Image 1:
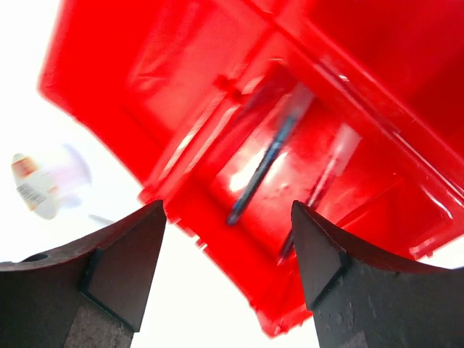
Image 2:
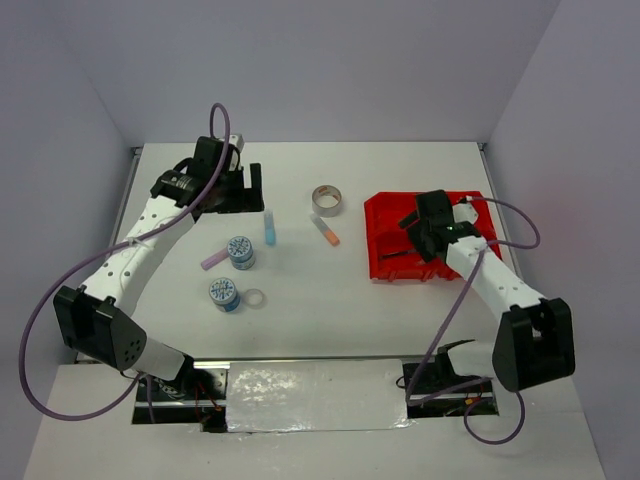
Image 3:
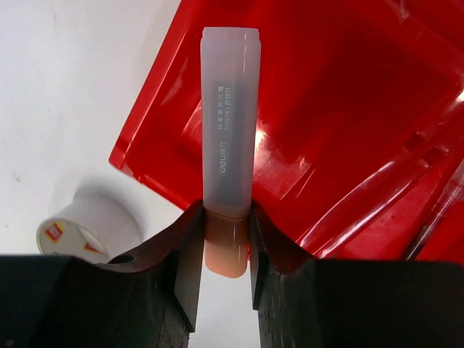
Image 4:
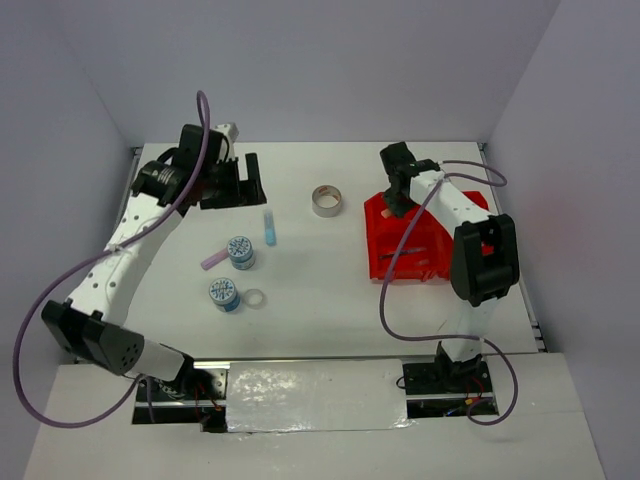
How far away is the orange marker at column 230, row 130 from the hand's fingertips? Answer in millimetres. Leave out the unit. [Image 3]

50

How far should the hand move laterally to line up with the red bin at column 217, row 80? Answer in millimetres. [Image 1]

5 to the left

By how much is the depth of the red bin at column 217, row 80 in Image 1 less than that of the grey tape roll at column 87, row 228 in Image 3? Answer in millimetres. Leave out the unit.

99

